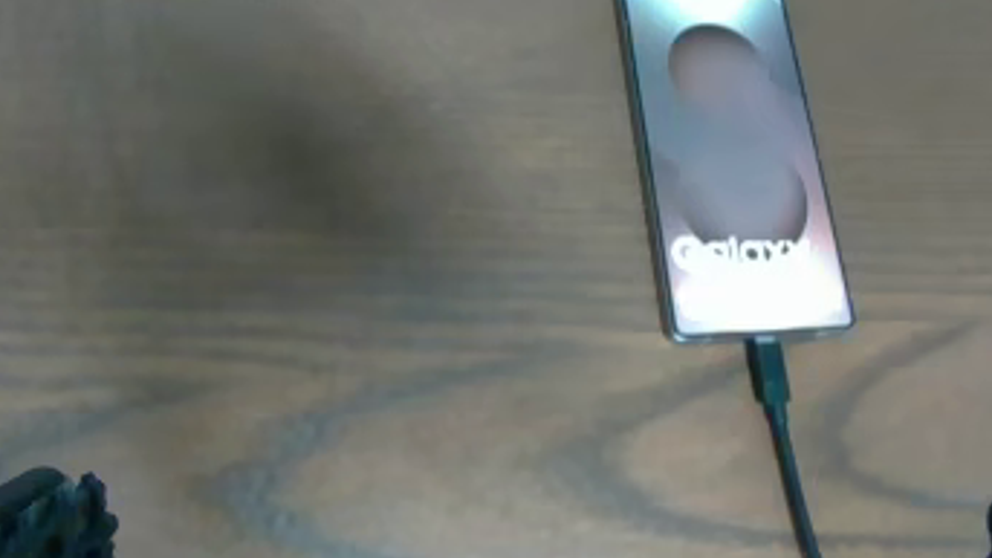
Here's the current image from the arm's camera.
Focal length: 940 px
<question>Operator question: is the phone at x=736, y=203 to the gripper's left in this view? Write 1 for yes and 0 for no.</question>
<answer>0</answer>
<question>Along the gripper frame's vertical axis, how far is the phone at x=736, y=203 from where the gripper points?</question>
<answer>down by 0.093 meters</answer>
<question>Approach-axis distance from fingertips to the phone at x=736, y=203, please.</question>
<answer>0.261 meters</answer>
